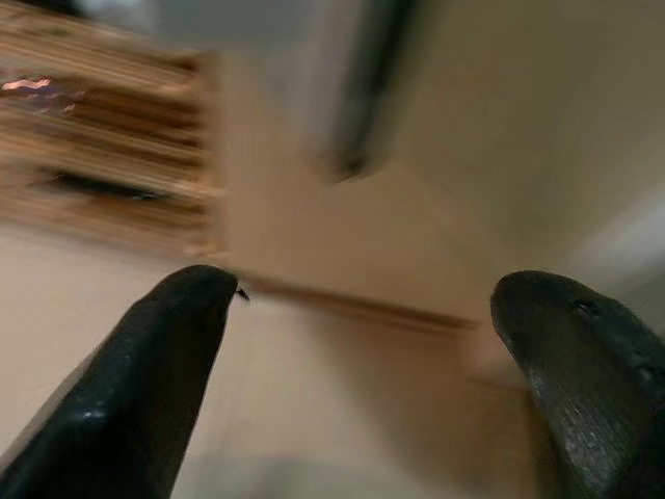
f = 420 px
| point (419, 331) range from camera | 0.908 metres |
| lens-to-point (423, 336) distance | 0.905 metres |
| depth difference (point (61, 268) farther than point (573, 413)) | 0.756 metres |
